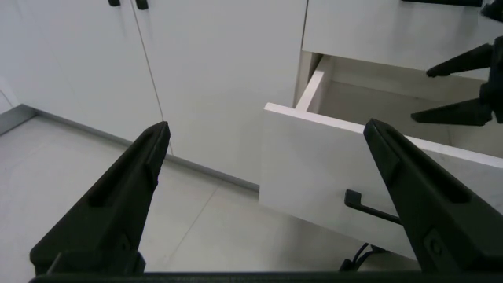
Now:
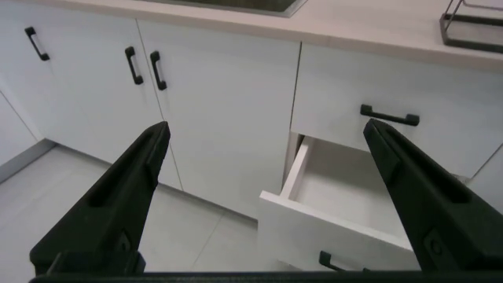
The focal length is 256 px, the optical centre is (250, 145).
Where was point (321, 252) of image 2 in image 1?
[348, 191]
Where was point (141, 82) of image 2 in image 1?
[117, 4]
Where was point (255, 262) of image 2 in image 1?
[257, 236]
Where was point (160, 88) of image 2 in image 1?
[140, 8]
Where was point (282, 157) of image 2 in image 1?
[291, 92]
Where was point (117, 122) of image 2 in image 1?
[96, 69]
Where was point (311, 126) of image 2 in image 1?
[329, 38]
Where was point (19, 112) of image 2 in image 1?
out of view
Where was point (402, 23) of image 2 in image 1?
out of view
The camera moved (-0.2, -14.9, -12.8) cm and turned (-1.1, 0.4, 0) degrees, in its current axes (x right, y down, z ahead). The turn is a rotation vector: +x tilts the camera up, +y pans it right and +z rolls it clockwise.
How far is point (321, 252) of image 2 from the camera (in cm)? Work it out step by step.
Match in image 1: (348, 191)
Lens distortion: small
Corrected for the turn = (348, 191) rotated by (1.1, -0.4, 0) degrees = (346, 186)
Shift in y = 186 - 252 = -66 px
Pixels from centre = 186 - 145 = 41 px
Depth = (focal length * move down - pixels from centre * move ahead) / shift = (256 * (-14.9) - 41 * (-12.8)) / (-66) = (-3814.4 - (-524.8)) / (-66) = -3289.6 / (-66) = 49.8 cm
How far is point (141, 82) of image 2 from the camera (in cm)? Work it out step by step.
Match in image 1: (117, 4)
Lens distortion: small
Corrected for the turn = (117, 4) rotated by (1.1, -0.4, 0) degrees = (113, -3)
Shift in y = -3 - 82 = -85 px
Pixels from centre = -3 - 145 = -148 px
Depth = (focal length * move down - pixels from centre * move ahead) / shift = (256 * (-14.9) - (-148) * (-12.8)) / (-85) = (-3814.4 - 1894.4) / (-85) = -5708.8 / (-85) = 67.2 cm
